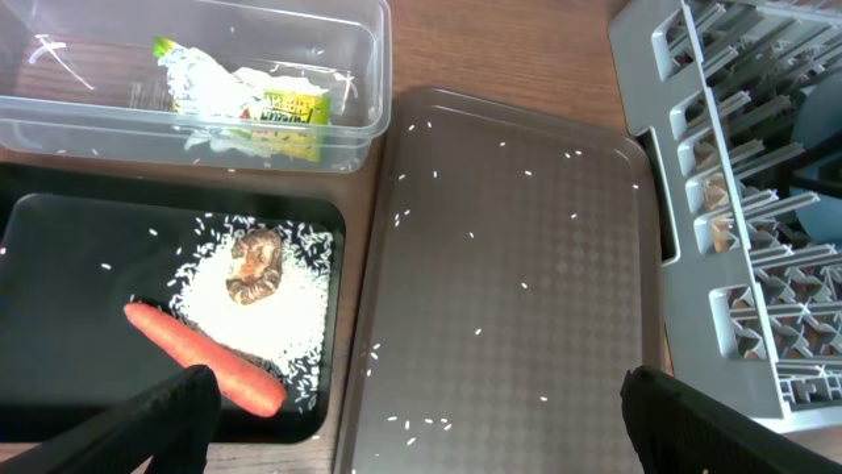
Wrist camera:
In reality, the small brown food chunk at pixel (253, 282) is 0.039 meters wide.
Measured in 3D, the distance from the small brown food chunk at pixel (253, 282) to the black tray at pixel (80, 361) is 0.136 meters.
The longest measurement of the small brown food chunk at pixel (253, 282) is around 0.058 meters.
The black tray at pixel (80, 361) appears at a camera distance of 0.315 meters.
